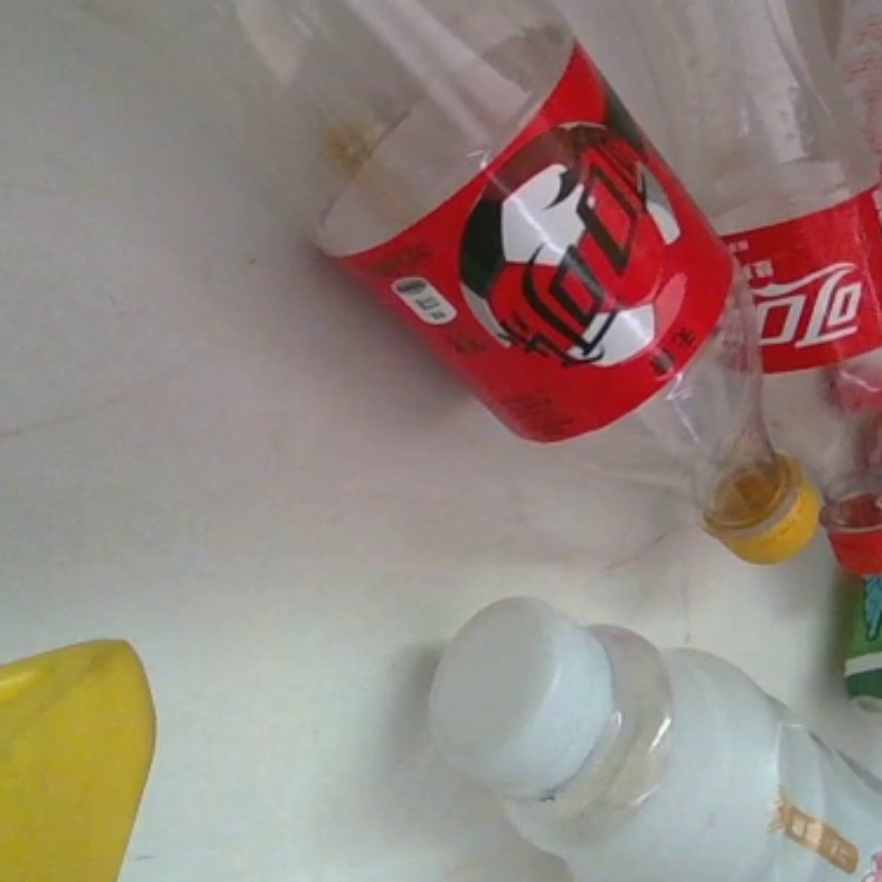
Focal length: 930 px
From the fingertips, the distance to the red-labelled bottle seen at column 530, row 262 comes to 99 millimeters.
